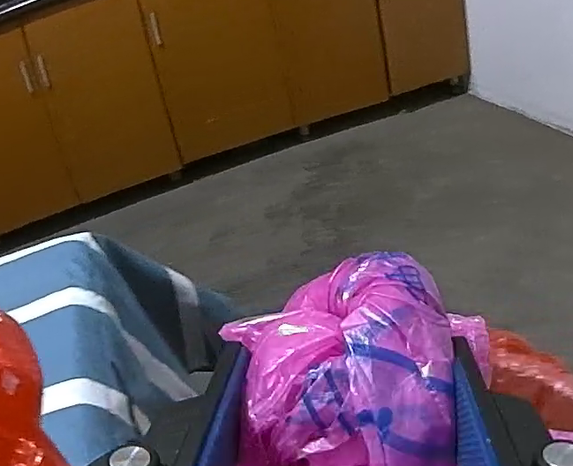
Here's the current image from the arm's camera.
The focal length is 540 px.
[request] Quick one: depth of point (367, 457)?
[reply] 0.10 m
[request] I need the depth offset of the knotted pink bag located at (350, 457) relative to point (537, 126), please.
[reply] -1.60 m
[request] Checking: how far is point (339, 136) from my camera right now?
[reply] 1.94 m
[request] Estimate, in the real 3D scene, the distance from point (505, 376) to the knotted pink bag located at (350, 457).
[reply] 0.24 m
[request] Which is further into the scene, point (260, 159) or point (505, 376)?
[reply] point (260, 159)
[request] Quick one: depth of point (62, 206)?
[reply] 1.74 m
